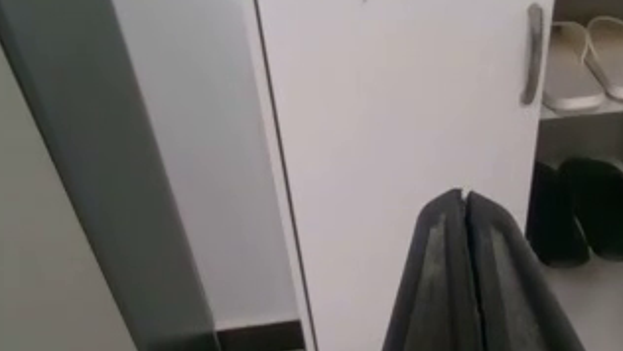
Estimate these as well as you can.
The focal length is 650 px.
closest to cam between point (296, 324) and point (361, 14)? Point (361, 14) is closest.
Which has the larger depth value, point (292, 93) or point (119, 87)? Probably point (119, 87).
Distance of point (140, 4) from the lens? Point (140, 4) sits about 81.3 centimeters away.
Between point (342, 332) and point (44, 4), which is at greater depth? That would be point (342, 332).
